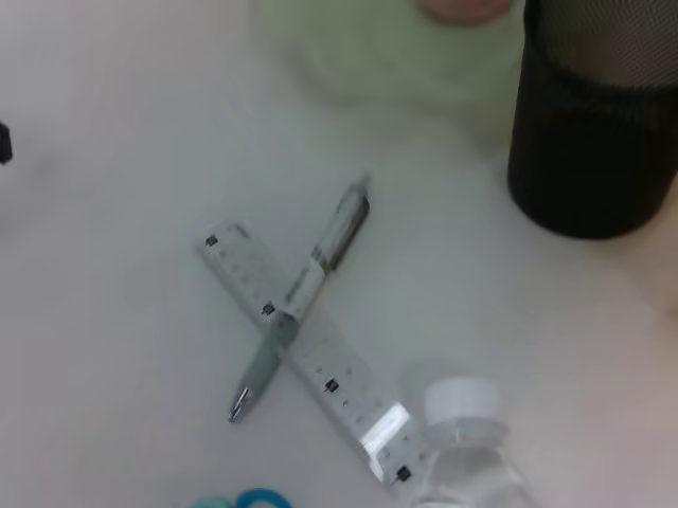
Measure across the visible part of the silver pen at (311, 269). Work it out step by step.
Real size ≈ 14.3 cm
Opposite edges: (231, 407), (365, 177)
Size in pixels = √((365 − 231)² + (407 − 177)²) = 266 px
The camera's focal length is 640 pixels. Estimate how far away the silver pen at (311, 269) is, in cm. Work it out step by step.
Depth = focal length × real size / size in pixels = 640 × 14.3 / 266 = 34.4 cm
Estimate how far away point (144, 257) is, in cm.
35.3
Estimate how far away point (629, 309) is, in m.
0.300
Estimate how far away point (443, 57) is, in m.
0.389
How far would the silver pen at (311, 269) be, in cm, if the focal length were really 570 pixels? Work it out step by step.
Depth = focal length × real size / size in pixels = 570 × 14.3 / 266 = 30.6 cm
